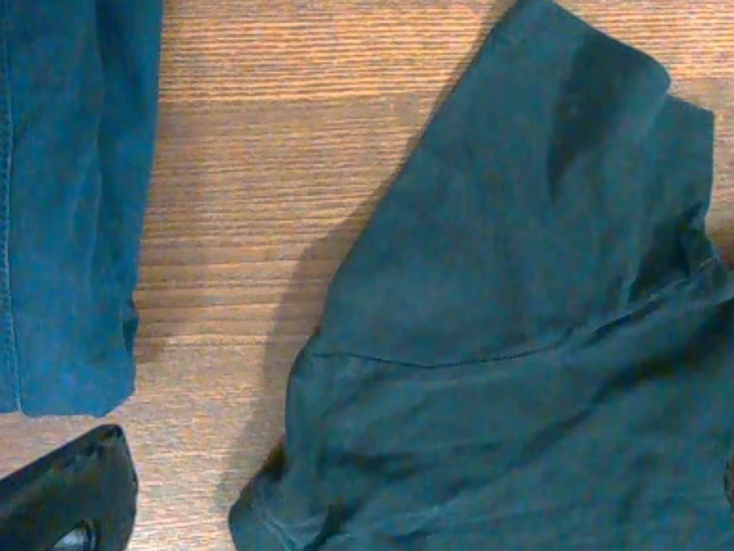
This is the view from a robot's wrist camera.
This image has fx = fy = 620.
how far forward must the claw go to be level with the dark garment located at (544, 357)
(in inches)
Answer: 5.8 inches
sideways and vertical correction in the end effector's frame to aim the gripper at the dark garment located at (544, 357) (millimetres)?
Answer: Right by 48 millimetres, down by 93 millimetres
